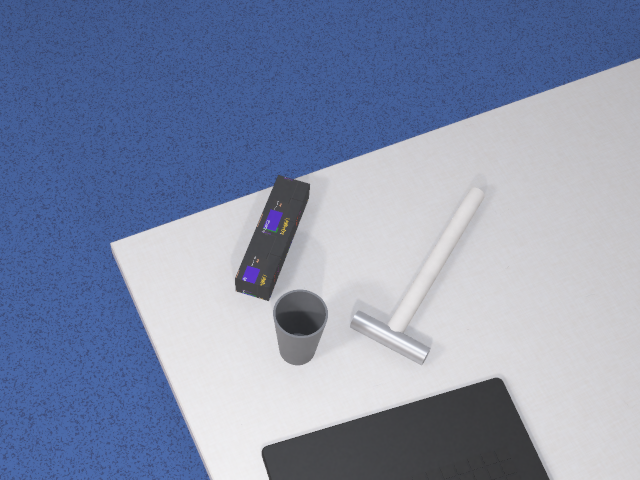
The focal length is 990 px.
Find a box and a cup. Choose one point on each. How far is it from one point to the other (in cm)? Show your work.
Box: pixel (272, 238), depth: about 138.6 cm
Cup: pixel (299, 321), depth: about 132.4 cm
Difference in the image plane: about 11.8 cm
Depth difference = 138.6 - 132.4 = 6.2 cm
Total distance = sqrt(difference in the image plane^2 + depth difference^2) = sqrt(11.8^2 + 6.2^2) = 13.3 cm
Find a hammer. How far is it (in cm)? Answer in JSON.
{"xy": [419, 289], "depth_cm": 137.1}
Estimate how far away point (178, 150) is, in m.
2.656
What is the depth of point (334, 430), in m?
1.264
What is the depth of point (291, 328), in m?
1.333
